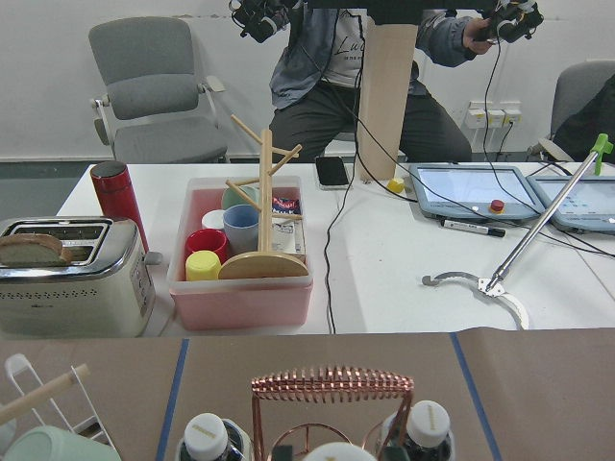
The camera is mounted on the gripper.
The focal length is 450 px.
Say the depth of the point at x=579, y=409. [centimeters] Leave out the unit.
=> 58.0
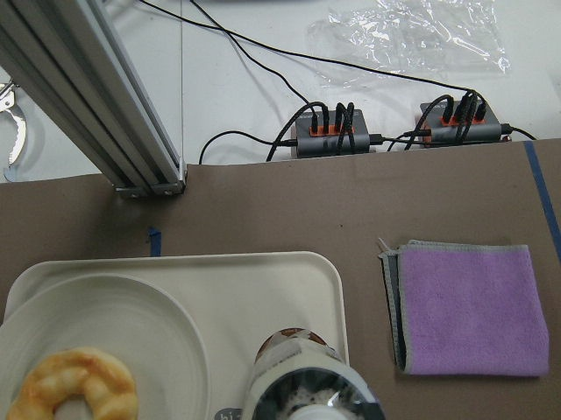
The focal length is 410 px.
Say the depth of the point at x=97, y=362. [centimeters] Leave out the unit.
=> 33.1
